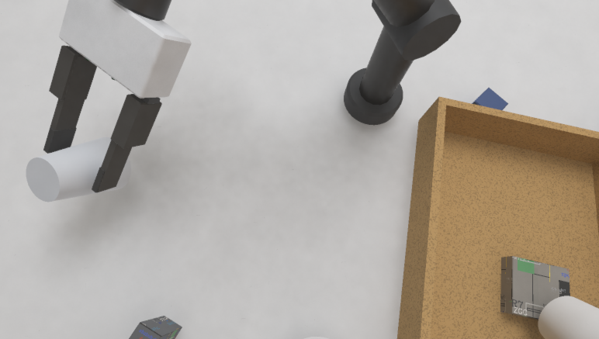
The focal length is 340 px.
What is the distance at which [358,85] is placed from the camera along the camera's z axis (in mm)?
524

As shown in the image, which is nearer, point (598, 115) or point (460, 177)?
point (460, 177)

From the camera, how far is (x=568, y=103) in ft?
1.901

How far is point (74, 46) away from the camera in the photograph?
327 mm

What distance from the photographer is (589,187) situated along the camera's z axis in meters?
0.527

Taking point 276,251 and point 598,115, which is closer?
point 276,251

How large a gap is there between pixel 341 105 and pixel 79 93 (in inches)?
13.98

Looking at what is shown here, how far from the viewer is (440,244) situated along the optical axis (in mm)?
484

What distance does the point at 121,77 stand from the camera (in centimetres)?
31.7

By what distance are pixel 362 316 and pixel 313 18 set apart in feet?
1.619

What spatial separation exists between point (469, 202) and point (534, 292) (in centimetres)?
14.1

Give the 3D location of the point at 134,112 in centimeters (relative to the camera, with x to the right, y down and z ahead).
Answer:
(-15.7, -5.4, 32.8)

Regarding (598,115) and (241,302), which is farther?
(598,115)

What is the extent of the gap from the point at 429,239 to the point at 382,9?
26.7cm

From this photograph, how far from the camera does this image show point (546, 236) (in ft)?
1.633

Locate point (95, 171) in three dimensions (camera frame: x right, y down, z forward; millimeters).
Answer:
(-223, 2, 377)

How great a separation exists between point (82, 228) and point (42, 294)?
8.9 cm

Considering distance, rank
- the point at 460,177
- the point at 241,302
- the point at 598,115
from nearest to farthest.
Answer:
the point at 241,302 → the point at 460,177 → the point at 598,115

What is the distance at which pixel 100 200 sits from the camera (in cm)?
48.0

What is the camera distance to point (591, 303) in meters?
0.470

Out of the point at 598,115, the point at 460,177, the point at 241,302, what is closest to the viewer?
the point at 241,302

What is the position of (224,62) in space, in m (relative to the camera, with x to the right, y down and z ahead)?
(-0.123, -0.177, 0.564)

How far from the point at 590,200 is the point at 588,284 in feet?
0.424
